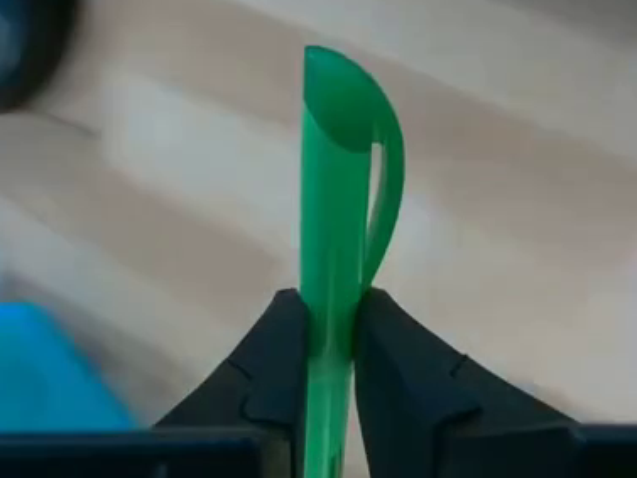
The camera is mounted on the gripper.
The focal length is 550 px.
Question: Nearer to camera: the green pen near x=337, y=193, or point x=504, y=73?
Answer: the green pen near x=337, y=193

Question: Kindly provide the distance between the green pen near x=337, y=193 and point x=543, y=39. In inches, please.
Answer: 5.3 inches

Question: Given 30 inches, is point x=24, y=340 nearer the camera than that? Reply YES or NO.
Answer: YES

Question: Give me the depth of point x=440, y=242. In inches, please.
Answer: 8.4 inches

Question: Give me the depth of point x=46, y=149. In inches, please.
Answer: 10.3 inches

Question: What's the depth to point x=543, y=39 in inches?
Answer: 7.4 inches

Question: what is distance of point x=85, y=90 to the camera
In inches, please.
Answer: 9.7 inches

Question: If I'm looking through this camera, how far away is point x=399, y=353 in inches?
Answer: 3.2 inches

